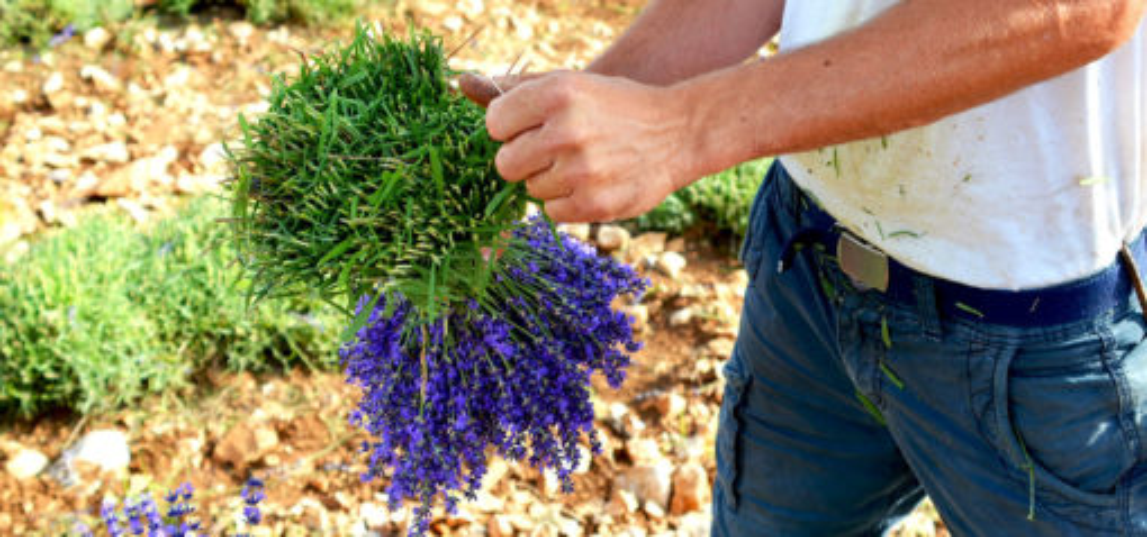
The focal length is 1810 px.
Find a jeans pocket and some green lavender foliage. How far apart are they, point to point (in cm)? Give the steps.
Jeans pocket: pixel (1067, 419), depth ≈ 117.8 cm
Green lavender foliage: pixel (372, 180), depth ≈ 115.0 cm
Gap across the image ≈ 47.6 cm
Depth gap = 117.8 − 115.0 = 2.8 cm
Distance = √(gap across the image² + depth gap²) = √(47.6² + 2.8²) = 47.7 cm
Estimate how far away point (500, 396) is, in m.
1.275
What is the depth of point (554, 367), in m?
1.297
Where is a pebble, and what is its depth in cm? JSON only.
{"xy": [93, 454], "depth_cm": 193.5}
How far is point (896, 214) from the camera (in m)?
1.201
